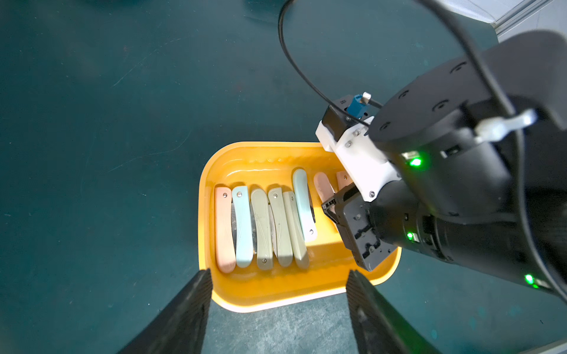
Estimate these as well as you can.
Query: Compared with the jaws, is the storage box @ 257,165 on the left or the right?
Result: Relative to my fingers, the storage box @ 257,165 is on my left.
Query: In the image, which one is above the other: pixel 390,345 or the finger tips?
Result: In the image, the finger tips are above pixel 390,345.
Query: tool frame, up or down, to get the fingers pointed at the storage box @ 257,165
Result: In the gripper frame, pointing straight at the storage box @ 257,165 requires the gripper to move down.
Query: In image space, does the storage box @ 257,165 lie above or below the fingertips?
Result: In the photo, the storage box @ 257,165 is above the fingertips.
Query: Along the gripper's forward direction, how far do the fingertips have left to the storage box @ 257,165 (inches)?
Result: The gripper's remaining advance to be level with the storage box @ 257,165 is 7.3 inches.
